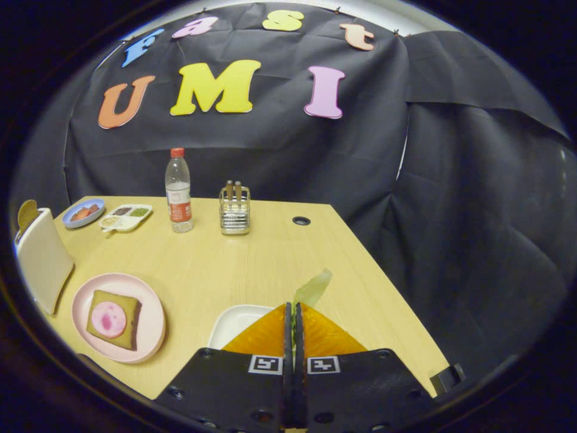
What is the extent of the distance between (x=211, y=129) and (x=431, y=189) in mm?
945

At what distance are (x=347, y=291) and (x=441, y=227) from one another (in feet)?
1.796

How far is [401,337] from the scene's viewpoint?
216mm

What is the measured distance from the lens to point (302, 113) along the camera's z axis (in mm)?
705

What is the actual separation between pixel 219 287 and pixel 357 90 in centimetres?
97.0

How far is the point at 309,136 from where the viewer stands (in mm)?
761

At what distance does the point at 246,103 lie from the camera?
658mm

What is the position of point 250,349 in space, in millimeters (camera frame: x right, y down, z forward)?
(-21, 76, 74)

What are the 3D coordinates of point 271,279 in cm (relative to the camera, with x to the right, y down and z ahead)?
(-3.3, 13.8, 35.1)

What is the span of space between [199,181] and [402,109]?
1.017m

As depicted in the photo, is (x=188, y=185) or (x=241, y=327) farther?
(x=188, y=185)

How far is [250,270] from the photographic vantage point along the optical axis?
36.6cm

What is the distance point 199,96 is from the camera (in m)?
0.595

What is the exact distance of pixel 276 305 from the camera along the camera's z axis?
0.291m

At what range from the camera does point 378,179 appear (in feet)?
2.757

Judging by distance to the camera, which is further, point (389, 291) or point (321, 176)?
point (321, 176)

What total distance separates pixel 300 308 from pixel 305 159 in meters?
0.780

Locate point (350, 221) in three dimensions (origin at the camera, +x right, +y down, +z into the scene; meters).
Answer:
(0.316, 0.029, 0.963)

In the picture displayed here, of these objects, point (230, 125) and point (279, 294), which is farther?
point (230, 125)

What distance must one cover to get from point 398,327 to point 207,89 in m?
1.054

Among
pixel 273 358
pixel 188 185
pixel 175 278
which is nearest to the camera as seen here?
pixel 273 358

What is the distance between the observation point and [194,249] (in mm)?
400

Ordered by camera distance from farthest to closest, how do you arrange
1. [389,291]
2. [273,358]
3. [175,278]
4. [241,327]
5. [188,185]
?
[188,185]
[389,291]
[175,278]
[241,327]
[273,358]
